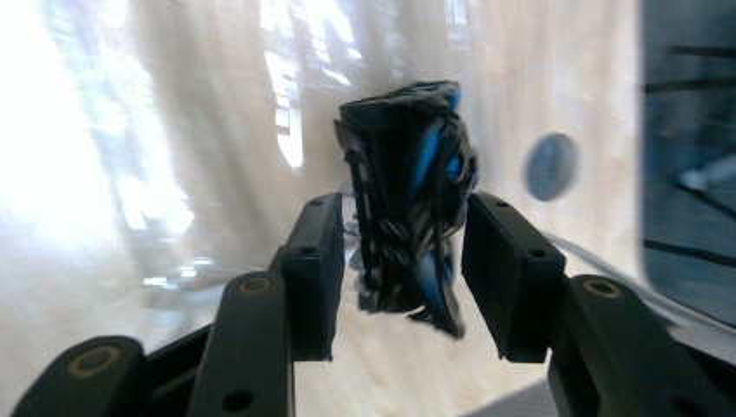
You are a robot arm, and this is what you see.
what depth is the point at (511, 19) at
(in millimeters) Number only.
227
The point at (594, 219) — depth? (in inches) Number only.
11.8
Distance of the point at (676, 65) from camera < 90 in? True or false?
true
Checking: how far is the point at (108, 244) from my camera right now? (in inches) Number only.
7.3
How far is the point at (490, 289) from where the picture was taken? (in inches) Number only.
3.4
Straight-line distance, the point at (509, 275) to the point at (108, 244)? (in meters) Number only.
0.191
